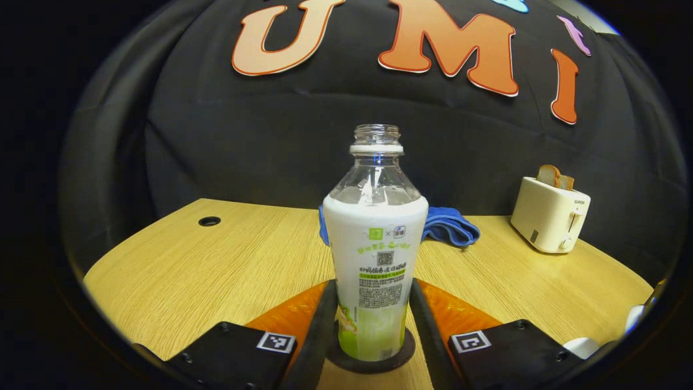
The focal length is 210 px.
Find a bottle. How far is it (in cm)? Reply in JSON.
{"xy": [373, 205], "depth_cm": 9.2}
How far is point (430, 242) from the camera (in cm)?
38.5
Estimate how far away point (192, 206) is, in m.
0.432
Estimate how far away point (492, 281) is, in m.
0.254
